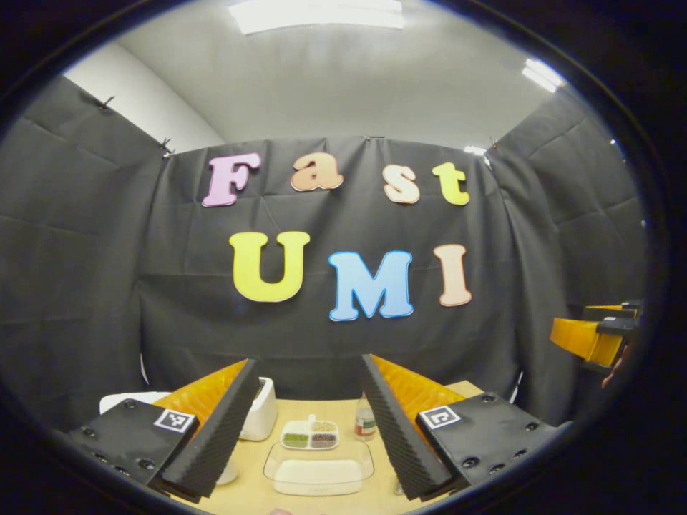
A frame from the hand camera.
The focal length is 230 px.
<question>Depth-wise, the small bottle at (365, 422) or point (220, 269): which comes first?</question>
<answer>the small bottle at (365, 422)</answer>
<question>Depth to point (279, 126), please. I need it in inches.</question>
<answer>approx. 96.7 inches</answer>
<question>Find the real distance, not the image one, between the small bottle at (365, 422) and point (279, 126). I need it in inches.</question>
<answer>approx. 128.7 inches</answer>
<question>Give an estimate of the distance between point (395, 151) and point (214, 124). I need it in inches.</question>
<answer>approx. 102.3 inches</answer>
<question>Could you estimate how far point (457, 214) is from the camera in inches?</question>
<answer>approx. 41.9 inches</answer>
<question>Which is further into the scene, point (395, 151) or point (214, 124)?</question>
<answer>point (214, 124)</answer>
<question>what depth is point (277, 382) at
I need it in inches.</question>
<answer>approx. 33.5 inches</answer>
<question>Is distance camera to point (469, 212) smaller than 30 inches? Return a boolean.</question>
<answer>false</answer>
